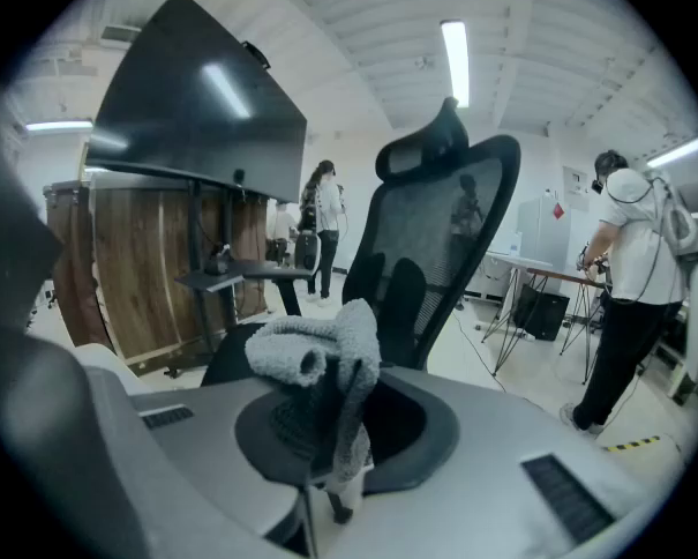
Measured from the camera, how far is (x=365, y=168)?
2.501 meters

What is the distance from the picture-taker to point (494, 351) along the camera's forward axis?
1.179 meters

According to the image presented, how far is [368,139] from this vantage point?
7.778ft

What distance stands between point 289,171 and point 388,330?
1157 mm

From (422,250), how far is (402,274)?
0.250 feet

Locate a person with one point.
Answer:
(628, 293)

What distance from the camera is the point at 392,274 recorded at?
435 millimetres

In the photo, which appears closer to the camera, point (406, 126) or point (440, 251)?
point (440, 251)

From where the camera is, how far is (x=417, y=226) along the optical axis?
0.394m

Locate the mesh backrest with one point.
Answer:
(441, 250)

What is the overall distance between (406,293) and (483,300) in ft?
8.815

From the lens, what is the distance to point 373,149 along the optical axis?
2385 mm

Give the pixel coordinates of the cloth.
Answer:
[321, 365]

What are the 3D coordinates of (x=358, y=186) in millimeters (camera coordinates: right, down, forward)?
(148, -1507, 2614)

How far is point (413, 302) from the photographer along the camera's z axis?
0.346 meters

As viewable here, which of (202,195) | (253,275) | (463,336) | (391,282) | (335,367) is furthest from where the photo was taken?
(463,336)

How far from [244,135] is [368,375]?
1.004 meters

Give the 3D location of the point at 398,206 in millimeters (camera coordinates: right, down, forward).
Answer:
(147, -217, 480)

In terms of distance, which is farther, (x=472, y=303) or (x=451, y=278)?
(x=472, y=303)

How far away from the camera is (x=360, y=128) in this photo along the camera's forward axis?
2.366m
